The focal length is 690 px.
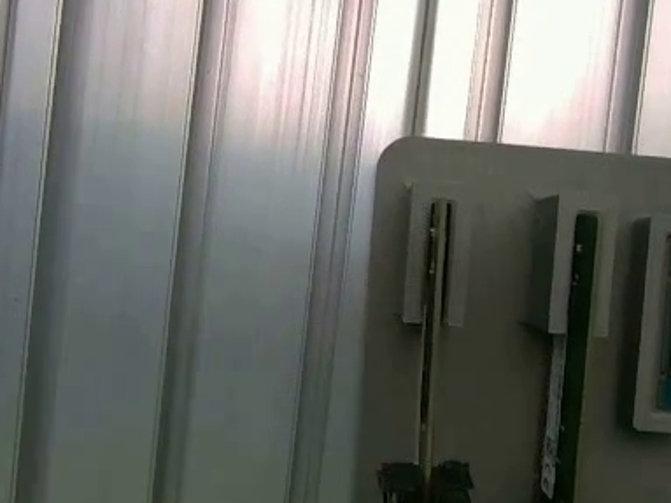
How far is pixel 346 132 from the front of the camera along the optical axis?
0.20 metres

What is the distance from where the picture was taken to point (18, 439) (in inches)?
8.13

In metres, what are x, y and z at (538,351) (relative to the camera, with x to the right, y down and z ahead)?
(0.057, 0.028, 0.188)

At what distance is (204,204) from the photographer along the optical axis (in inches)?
7.99

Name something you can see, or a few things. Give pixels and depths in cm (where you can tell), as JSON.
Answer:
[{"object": "ram", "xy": [431, 347]}, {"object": "tabletop", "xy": [183, 277], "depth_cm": 20.3}]

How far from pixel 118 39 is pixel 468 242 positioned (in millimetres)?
117

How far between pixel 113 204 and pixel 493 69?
4.59 inches

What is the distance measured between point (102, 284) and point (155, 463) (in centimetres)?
5.4

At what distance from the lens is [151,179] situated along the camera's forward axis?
20.4 centimetres

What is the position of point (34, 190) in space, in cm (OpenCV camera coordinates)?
(-8.6, -1.8, 20.6)

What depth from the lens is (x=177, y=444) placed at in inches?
8.02

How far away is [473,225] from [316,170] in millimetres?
48

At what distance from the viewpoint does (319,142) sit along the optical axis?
0.20 m

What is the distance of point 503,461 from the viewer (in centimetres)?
18.9

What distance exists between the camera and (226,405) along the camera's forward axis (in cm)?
20.3
